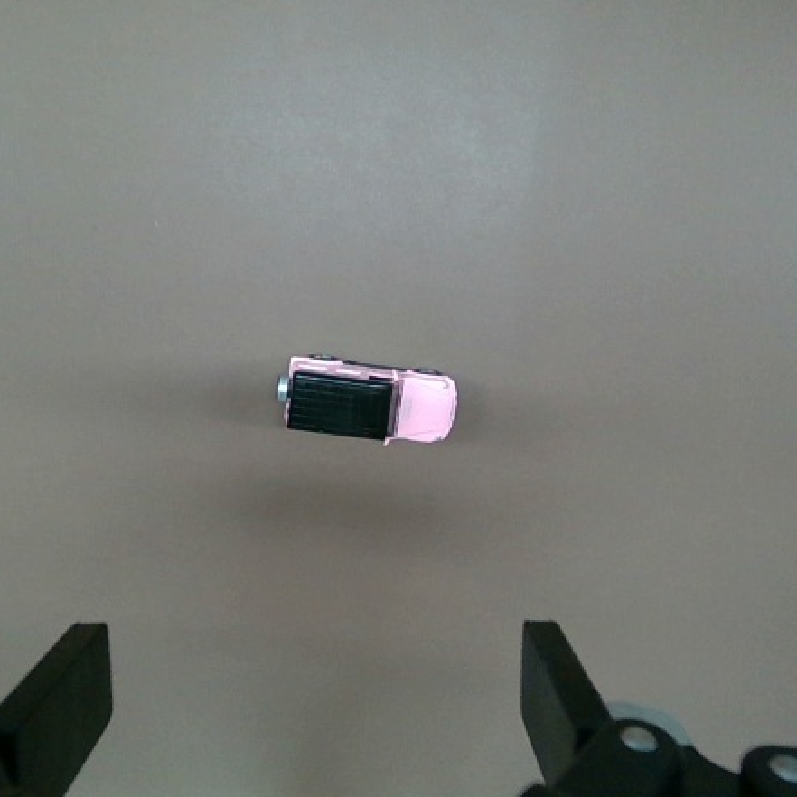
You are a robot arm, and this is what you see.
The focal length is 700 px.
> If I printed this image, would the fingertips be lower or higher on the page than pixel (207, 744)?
The fingertips are higher in the image.
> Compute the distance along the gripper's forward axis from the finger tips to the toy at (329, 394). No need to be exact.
Around 13 inches forward.
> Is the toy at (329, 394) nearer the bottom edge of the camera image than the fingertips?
No.
